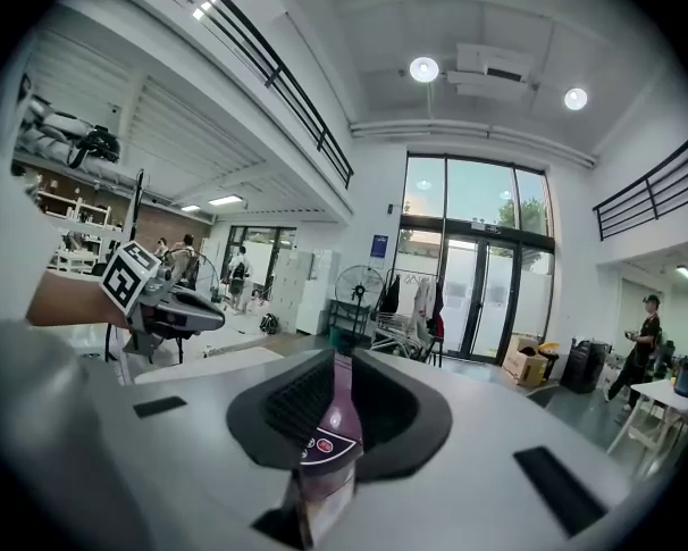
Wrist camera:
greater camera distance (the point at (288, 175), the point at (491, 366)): point at (491, 366)
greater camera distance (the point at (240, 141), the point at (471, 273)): point at (471, 273)
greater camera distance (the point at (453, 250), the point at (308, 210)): point at (308, 210)
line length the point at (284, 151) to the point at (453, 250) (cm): 333
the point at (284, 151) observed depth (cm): 163
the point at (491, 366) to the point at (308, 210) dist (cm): 523
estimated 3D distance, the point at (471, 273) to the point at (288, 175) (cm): 357
